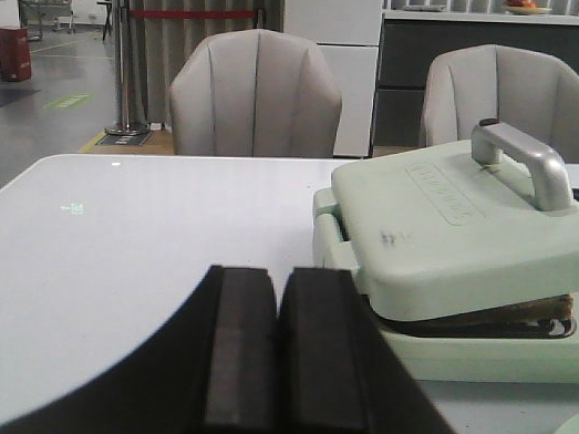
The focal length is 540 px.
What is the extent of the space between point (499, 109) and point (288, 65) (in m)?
0.59

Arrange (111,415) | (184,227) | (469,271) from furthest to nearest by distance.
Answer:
(184,227) → (469,271) → (111,415)

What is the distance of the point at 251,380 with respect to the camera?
0.08m

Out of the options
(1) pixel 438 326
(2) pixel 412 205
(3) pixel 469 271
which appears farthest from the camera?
(2) pixel 412 205

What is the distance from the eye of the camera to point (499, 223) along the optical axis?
1.268 ft

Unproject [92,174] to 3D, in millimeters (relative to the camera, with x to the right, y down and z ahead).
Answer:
(-298, -65, 818)

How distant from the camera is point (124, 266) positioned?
0.56m

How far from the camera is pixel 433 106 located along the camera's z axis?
129.6 centimetres

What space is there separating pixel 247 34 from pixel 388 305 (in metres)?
1.39

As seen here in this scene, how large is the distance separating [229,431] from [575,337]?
366 millimetres

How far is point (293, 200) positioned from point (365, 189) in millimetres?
277

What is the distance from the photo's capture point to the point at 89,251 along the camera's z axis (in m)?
0.59

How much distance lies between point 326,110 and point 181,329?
4.744 feet

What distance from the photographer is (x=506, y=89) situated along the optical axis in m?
1.39

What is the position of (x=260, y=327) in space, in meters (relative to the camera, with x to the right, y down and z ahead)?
(-0.005, 0.018, 0.093)

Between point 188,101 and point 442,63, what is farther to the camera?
point 188,101

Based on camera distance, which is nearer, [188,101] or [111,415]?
[111,415]

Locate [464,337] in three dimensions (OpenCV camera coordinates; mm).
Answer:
(115, 79, 368)

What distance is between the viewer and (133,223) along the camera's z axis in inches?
26.05

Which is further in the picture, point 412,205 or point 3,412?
point 412,205

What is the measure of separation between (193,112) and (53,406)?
1.51 metres

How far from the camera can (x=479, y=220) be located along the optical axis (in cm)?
39.5

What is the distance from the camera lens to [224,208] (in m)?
0.71
